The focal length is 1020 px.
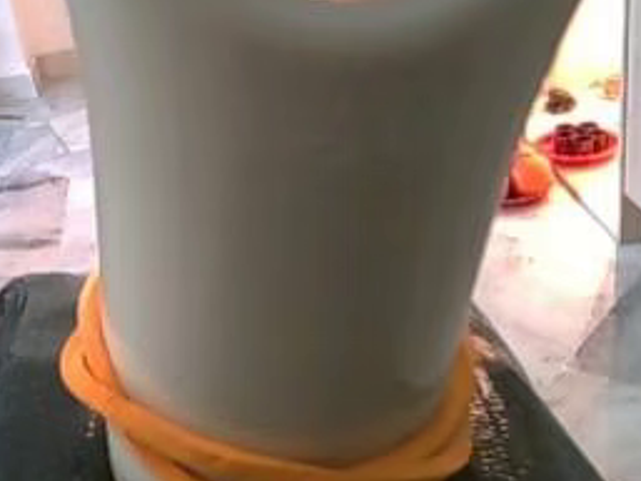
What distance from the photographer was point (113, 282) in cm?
6.0

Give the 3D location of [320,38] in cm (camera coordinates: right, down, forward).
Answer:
(0.0, -1.3, 6.9)

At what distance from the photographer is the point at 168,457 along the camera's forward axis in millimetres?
60

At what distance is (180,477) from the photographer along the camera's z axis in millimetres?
60

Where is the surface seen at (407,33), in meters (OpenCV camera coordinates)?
(0.006, -0.014, 0.070)

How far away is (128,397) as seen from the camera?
6.0 cm

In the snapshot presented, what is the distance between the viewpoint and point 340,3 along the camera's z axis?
0.069 metres

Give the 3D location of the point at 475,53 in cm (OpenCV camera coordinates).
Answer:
(1.0, -1.3, 7.2)

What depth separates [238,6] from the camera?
0.068 metres

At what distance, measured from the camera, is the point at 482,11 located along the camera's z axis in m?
0.071

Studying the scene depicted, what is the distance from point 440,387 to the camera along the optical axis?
0.212 ft

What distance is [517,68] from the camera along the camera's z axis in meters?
0.075
